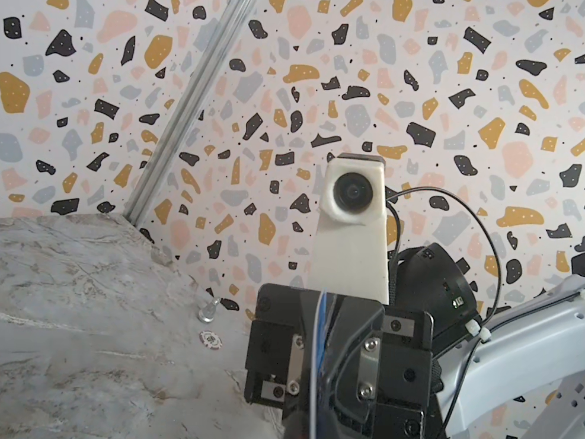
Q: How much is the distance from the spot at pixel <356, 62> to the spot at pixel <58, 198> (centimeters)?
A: Around 59.8cm.
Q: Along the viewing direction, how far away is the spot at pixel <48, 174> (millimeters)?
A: I'd say 686mm.
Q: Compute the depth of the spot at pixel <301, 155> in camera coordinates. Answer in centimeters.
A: 80.9cm or so.
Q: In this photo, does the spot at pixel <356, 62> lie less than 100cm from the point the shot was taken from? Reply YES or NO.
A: YES.
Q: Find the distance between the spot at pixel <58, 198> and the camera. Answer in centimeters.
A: 72.9cm, roughly.
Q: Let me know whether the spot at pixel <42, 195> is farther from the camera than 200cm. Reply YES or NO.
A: NO.
